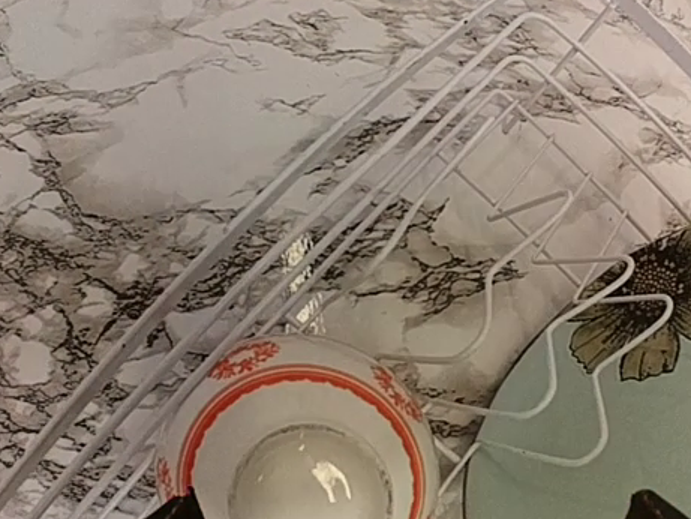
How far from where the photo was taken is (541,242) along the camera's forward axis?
0.27m

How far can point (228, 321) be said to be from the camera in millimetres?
231

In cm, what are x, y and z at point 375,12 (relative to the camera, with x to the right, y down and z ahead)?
(1.6, -15.8, 29.8)

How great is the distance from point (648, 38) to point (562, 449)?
0.36 metres

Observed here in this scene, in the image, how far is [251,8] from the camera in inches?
11.20

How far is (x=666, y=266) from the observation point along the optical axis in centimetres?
20.6

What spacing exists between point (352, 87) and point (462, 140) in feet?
0.23

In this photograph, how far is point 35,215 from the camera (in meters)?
0.23

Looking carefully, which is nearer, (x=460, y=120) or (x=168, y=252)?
(x=168, y=252)

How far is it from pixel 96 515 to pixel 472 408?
189 mm

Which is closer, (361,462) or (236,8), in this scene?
(361,462)

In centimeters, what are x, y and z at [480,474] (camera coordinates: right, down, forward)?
(5.5, 9.0, 19.3)

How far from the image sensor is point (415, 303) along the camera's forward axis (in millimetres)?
248

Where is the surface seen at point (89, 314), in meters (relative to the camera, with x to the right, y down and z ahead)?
(-0.123, 0.025, 0.221)

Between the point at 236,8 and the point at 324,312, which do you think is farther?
the point at 236,8

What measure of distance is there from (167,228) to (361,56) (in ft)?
0.49

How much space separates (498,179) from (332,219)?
100 mm

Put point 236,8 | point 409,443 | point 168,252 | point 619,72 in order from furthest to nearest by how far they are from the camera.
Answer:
point 619,72
point 236,8
point 168,252
point 409,443

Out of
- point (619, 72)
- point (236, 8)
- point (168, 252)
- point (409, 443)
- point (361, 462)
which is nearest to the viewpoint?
point (361, 462)

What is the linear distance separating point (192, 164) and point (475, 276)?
15.8cm

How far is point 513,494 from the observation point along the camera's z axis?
0.17 m

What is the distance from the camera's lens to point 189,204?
24.4 cm

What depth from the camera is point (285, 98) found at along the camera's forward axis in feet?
0.88
